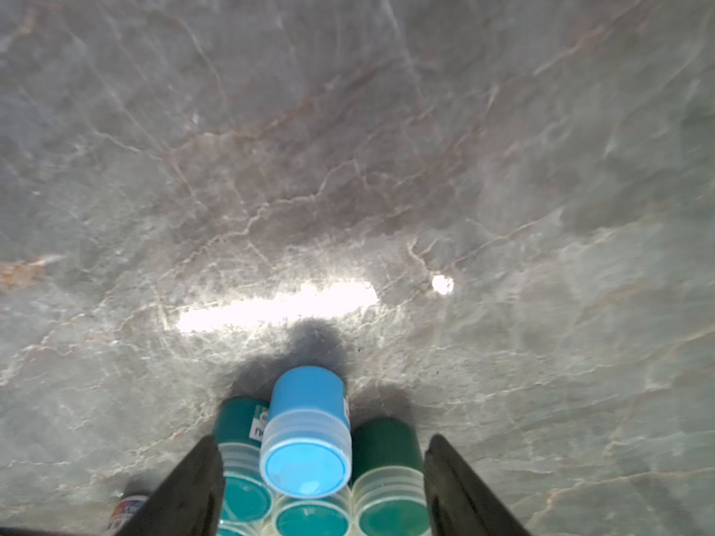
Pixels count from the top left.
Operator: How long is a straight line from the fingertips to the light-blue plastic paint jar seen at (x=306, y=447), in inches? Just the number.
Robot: 0.7
